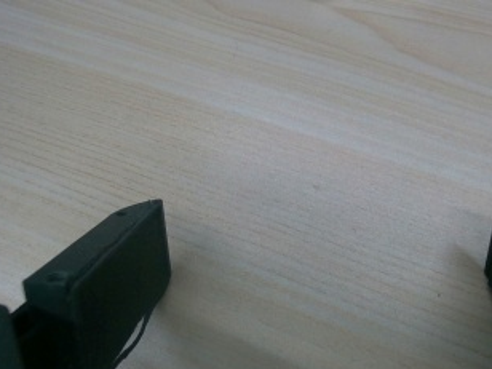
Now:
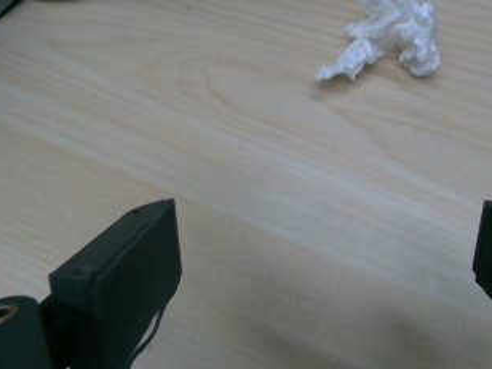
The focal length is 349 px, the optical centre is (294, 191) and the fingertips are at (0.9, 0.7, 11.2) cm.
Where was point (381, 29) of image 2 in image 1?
out of view
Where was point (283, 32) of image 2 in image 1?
out of view
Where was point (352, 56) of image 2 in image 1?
out of view
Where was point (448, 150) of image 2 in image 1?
[463, 43]
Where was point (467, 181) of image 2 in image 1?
[486, 71]
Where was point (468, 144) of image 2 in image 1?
[485, 37]
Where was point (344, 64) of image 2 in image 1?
out of view
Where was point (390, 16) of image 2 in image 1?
out of view
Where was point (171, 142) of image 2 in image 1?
[162, 46]
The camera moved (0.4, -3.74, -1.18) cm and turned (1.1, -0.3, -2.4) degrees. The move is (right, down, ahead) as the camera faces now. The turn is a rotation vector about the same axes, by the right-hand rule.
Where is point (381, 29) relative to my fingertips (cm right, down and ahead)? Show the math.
Same point in image 1: out of view, so can't triangulate
Estimated depth ≈ 17.0 cm
Right of the camera = (x - centre x) × depth / focal length = (381 - 294) × 17.0 / 349 = 4.2 cm
Down from the camera = (y - centre y) × depth / focal length = (29 - 191) × 17.0 / 349 = -7.9 cm
Offset = (right, down, depth) - fingertips = (4.2, -7.9, 17.0) - (0.9, 0.7, 11.2) = (3.3, -8.6, 5.8) cm
Would the fingertips close on that exact spot? no
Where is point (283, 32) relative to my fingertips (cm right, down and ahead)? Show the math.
Same point in image 1: out of view, so can't triangulate
Estimated depth ≈ 19.2 cm
Right of the camera = (x - centre x) × depth / focal length = (283 - 294) × 19.2 / 349 = -0.6 cm
Down from the camera = (y - centre y) × depth / focal length = (32 - 191) × 19.2 / 349 = -8.7 cm
Offset = (right, down, depth) - fingertips = (-0.6, -8.7, 19.2) - (0.9, 0.7, 11.2) = (-1.5, -9.4, 8.0) cm
Would the fingertips close on that exact spot? no
